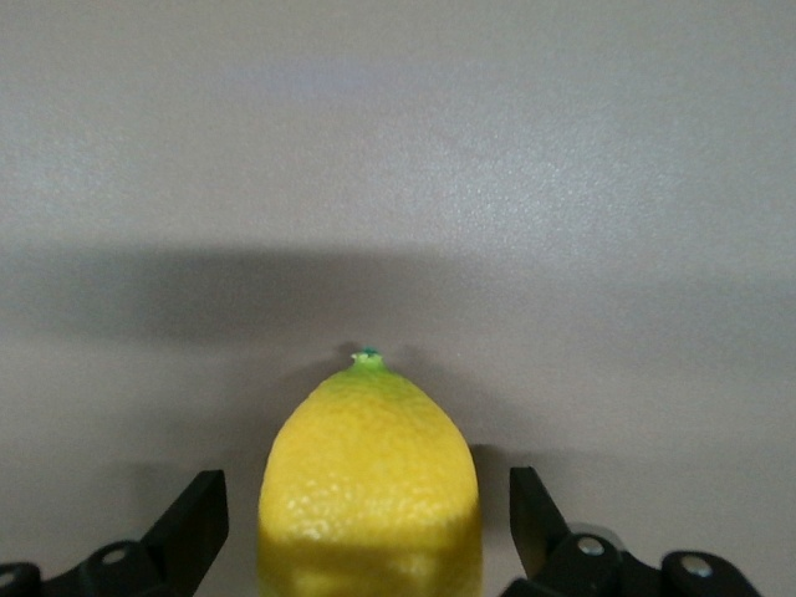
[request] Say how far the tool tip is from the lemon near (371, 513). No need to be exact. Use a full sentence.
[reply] The lemon near (371, 513) is located 6 cm from the end effector's fingertips.
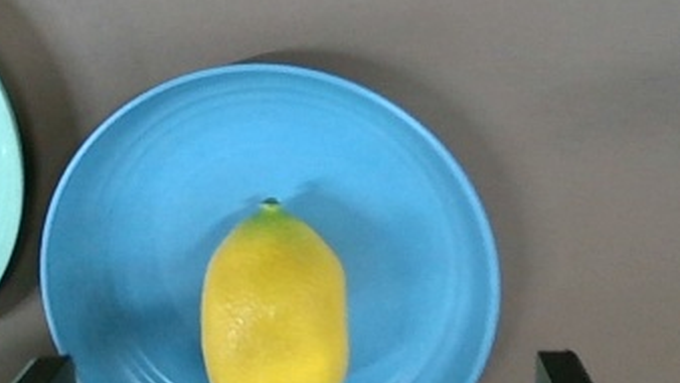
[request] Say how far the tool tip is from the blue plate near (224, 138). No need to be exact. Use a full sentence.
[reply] The blue plate near (224, 138) is located 18 cm from the end effector's fingertips.
